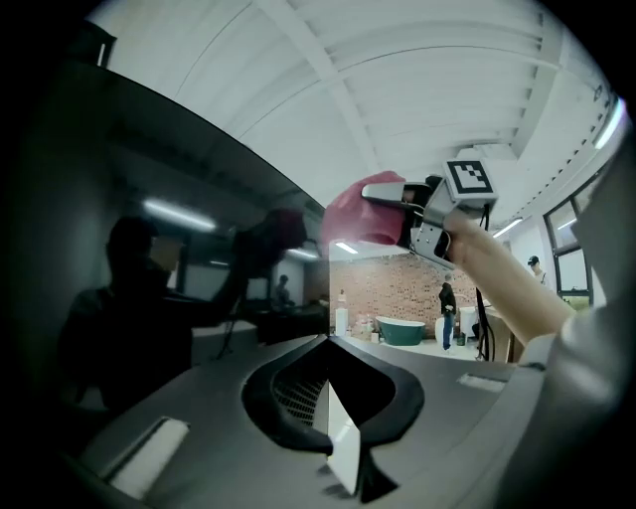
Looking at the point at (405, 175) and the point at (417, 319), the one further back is the point at (417, 319).
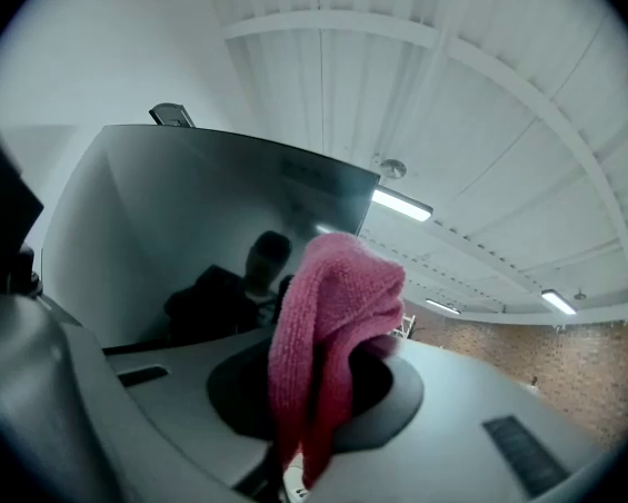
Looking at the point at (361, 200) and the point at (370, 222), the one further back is the point at (370, 222).
